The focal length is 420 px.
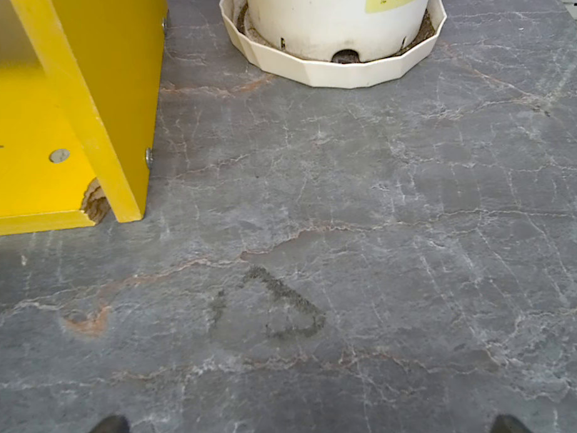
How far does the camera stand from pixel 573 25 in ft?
1.051

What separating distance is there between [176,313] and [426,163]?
150mm

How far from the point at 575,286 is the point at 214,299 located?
6.47 inches

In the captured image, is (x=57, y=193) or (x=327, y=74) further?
(x=327, y=74)

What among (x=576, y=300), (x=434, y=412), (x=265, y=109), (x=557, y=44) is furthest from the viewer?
(x=557, y=44)

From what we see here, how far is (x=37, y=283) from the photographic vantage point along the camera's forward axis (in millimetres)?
190

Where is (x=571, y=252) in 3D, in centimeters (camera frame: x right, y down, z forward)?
(13.8, 1.6, 20.0)

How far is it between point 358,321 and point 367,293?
1.3 centimetres

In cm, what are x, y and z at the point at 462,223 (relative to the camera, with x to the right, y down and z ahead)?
(8.8, 0.3, 21.0)

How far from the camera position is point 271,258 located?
0.197 m

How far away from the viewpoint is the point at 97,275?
0.193 m

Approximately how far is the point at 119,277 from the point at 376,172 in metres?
0.137

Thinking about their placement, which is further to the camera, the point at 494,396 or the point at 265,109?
the point at 265,109

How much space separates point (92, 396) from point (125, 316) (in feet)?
0.099

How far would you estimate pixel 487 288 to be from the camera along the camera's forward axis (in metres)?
0.189

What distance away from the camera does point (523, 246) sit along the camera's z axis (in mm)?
201

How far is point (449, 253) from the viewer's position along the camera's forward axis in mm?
199

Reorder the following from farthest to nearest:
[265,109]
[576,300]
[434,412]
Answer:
[265,109] → [576,300] → [434,412]

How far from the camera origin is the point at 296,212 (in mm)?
212

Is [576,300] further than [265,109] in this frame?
No

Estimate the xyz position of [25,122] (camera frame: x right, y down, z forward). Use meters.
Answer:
(-0.141, -0.047, 0.231)

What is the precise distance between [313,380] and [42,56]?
14.7cm

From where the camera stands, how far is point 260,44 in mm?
288
